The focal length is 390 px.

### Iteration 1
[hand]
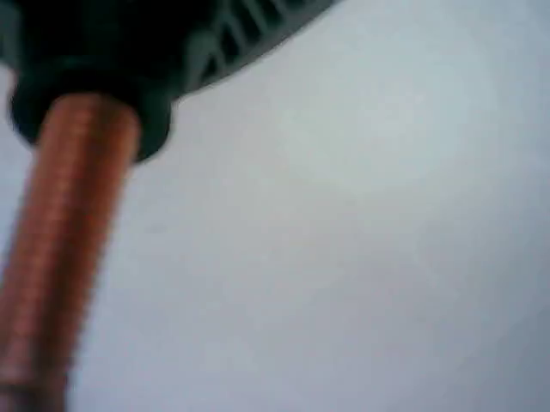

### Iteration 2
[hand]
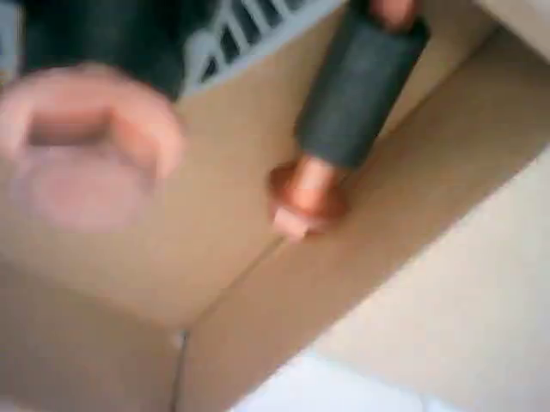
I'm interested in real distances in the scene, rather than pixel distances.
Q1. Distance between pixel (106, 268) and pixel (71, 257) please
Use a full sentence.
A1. Measured point to point, pixel (106, 268) and pixel (71, 257) are 16 mm apart.

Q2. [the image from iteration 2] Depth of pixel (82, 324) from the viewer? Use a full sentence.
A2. From where the picture was taken, pixel (82, 324) is about 181 mm away.

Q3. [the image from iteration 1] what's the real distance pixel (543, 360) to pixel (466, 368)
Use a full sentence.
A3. The real-world distance between pixel (543, 360) and pixel (466, 368) is approximately 43 mm.

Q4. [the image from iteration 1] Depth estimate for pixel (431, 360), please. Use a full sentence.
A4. The distance from the camera to pixel (431, 360) is 210 mm.

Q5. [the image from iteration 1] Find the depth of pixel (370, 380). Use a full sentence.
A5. The camera sees pixel (370, 380) at a depth of 205 mm.

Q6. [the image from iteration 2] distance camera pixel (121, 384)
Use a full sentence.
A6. In camera coordinates, pixel (121, 384) has a depth of 174 mm.

